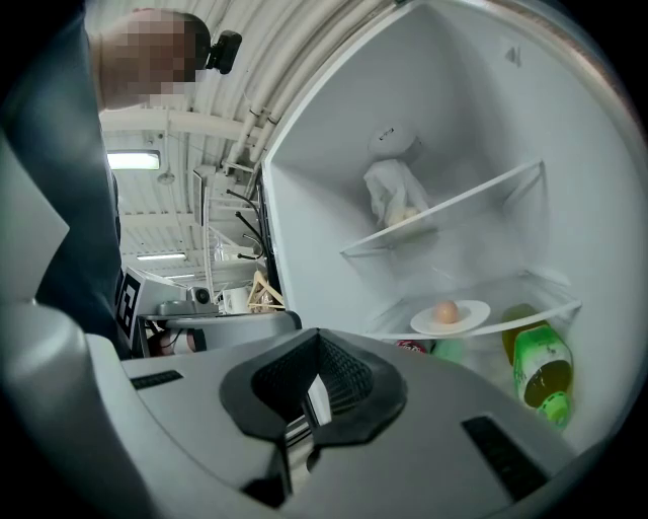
Query: Tell me: point (362, 256) or point (395, 276), which is nearer the camera?
Result: point (362, 256)
Query: Is point (454, 248) or is point (433, 130) the farther one from the camera?
Result: point (454, 248)
Query: is point (363, 268) nearer to camera compared to point (326, 274)
Result: no
Query: Depth reading at point (374, 293)? Round it.
Result: around 0.39 m
